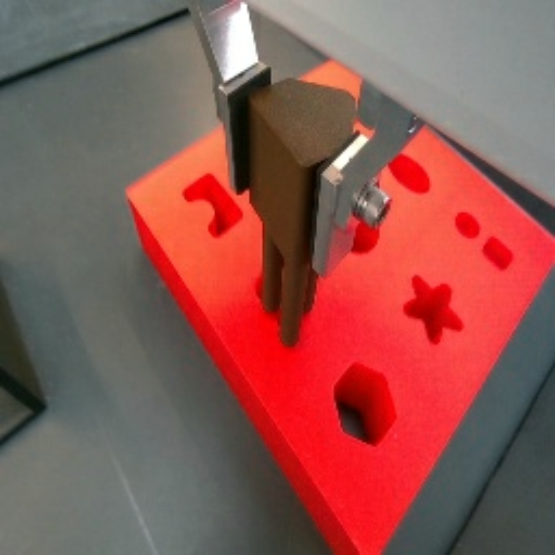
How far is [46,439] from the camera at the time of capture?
0.216 meters

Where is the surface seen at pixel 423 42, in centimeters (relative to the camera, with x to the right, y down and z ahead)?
(3.0, -3.5, 6.7)

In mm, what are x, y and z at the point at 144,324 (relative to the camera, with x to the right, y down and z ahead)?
(-96, 26, 254)

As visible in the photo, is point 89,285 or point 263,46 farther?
point 263,46

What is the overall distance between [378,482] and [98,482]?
166 millimetres

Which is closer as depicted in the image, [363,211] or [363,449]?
[363,211]

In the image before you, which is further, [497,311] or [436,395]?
[497,311]

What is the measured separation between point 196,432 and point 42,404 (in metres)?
0.101

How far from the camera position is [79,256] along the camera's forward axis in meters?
0.275

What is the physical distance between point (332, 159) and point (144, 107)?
30.3cm

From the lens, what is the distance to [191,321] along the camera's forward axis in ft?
0.806

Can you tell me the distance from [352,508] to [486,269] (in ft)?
0.518

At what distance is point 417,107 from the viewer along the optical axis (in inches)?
2.87

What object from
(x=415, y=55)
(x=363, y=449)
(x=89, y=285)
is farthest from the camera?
(x=89, y=285)

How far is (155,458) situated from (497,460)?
230 millimetres

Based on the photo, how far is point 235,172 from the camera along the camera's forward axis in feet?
0.505

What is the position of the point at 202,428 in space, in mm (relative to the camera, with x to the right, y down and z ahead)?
(-46, 76, 225)

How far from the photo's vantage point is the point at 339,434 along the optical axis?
180 mm

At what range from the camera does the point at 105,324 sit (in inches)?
9.92

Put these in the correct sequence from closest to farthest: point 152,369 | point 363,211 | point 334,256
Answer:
point 363,211
point 334,256
point 152,369

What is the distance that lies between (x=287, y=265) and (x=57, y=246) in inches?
8.74

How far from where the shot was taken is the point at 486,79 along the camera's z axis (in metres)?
0.060

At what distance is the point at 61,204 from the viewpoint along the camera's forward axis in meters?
0.296
